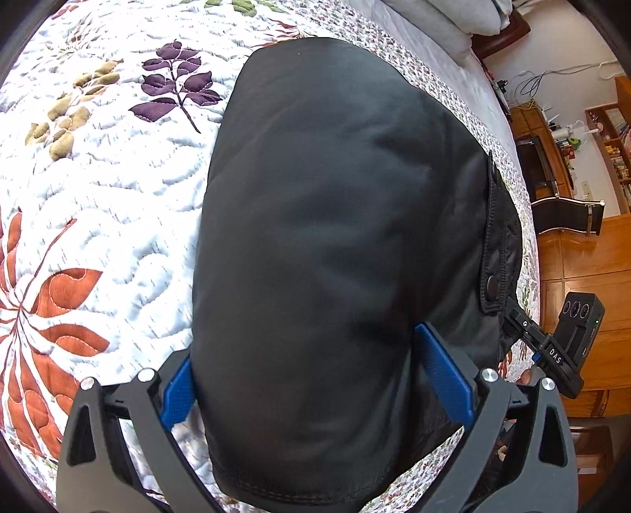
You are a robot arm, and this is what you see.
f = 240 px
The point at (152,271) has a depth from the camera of 3.9in.
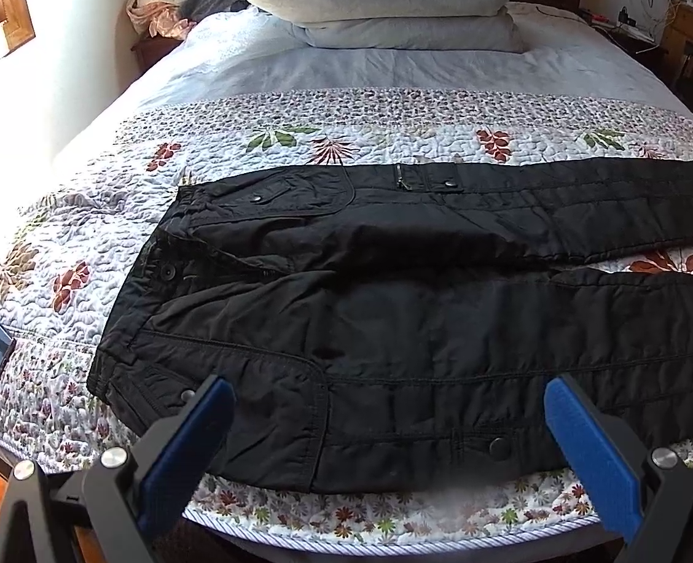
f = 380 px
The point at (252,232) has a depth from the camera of 16.3in.
